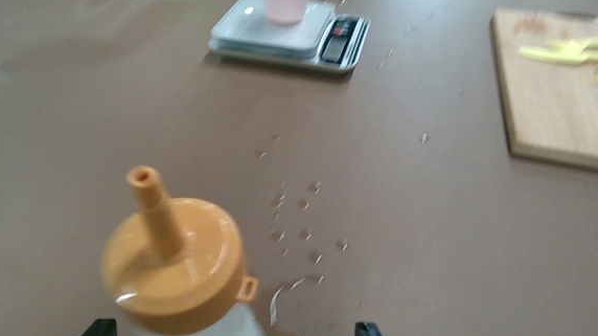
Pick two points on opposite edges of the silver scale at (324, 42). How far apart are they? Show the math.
Physical size ≈ 19.8 cm
Opposite edges: (220, 21), (363, 42)
Size in pixels = sqrt((363 - 220)^2 + (42 - 21)^2) = 145 px
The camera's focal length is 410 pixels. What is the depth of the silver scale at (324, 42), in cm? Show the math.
Distance = focal length * physical size / size in pixels = 410 * 19.8 / 145 = 56.0 cm
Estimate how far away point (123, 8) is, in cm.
68.4
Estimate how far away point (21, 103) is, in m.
0.498
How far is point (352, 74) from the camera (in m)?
0.528
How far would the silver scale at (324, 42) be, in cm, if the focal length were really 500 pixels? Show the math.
Distance = focal length * physical size / size in pixels = 500 * 19.8 / 145 = 68.3 cm
